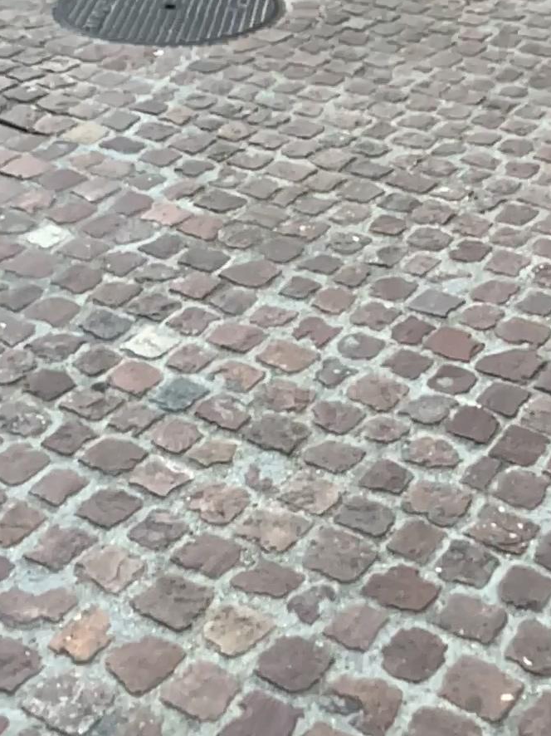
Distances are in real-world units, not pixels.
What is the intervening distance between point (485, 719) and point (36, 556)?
73 centimetres

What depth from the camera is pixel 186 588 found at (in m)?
1.98

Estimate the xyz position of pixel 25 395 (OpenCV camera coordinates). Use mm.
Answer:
(-454, 49, 2403)

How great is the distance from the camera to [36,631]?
1.91 meters

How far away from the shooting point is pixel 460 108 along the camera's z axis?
3489 millimetres

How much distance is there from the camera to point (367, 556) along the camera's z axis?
2.04m

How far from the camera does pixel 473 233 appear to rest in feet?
9.50

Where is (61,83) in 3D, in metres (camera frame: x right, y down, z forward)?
(-0.58, -0.78, 3.62)

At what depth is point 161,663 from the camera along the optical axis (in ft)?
6.07

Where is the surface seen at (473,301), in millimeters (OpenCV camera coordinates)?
(403, -135, 2656)

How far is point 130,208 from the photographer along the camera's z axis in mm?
2998

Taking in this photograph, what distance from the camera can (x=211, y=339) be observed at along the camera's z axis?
100 inches

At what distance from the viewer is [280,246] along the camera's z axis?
2.85m
